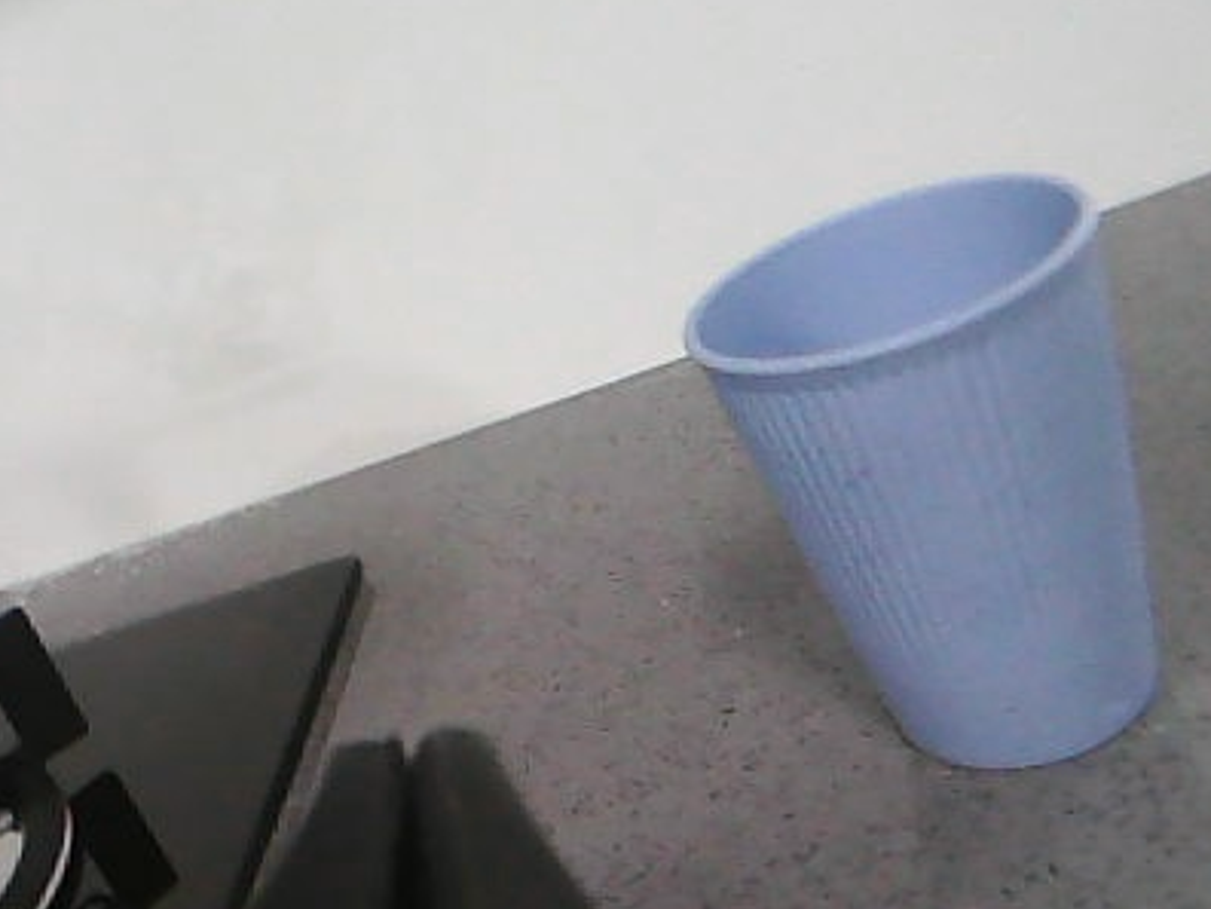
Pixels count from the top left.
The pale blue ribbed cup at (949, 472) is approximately 0.068 metres in width.
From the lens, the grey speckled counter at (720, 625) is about 0.419 metres away.
